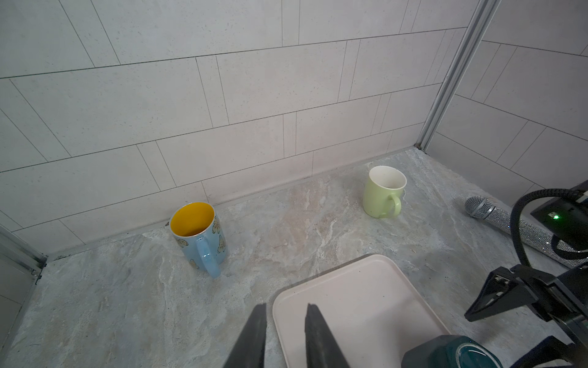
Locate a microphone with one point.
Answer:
(505,222)

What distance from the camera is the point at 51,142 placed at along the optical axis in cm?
37.3

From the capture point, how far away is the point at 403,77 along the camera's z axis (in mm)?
592

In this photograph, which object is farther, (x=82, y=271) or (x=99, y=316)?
(x=82, y=271)

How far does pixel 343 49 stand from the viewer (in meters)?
0.479

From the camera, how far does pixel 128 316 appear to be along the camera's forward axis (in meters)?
0.380

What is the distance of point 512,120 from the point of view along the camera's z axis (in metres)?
0.554

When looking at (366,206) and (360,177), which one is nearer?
(366,206)

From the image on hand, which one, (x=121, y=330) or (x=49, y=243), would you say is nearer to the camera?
(x=121, y=330)

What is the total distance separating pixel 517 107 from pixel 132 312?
100.6cm

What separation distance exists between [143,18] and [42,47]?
0.481 ft

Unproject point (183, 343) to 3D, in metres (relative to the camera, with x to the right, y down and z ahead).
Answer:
(-0.171, 0.234, 0.350)

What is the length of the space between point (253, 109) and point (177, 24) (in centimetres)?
19.1

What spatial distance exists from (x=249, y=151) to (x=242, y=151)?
0.060 ft

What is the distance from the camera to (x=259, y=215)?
543 mm

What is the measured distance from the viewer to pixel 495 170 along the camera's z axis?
61.3cm

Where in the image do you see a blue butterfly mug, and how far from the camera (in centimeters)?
(198, 235), 36.4 centimeters

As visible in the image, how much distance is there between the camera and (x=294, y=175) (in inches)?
25.87

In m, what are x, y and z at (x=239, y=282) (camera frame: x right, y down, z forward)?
(-0.090, 0.165, 0.421)
